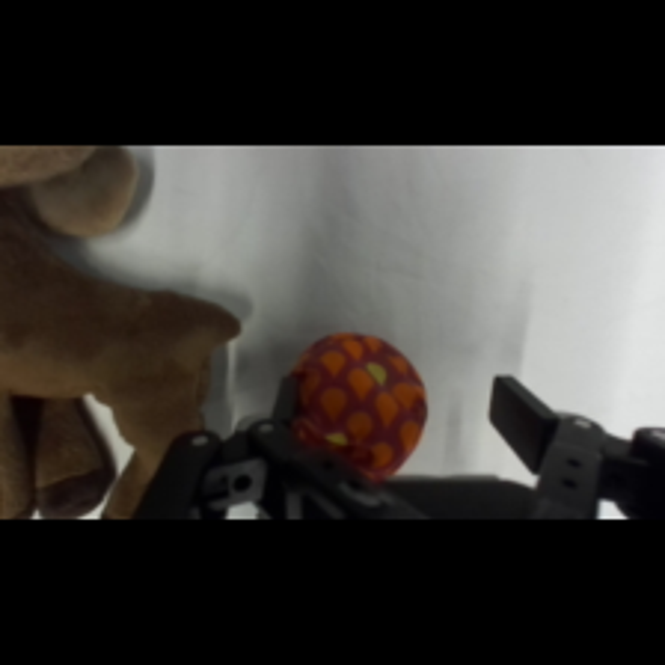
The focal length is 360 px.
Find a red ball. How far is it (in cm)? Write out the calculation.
Pixel: (360, 399)
Edges: (299, 367), (419, 432)
Size in the image = √((419 − 299)² + (432 − 367)²) = 136 px
Physical size ≈ 5.4 cm
Depth = focal length × physical size ÷ size in the image = 360 × 5.4 ÷ 136 = 14.3 cm
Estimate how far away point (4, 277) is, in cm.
12.0
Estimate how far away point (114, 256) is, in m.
0.167
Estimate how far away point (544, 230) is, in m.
0.192
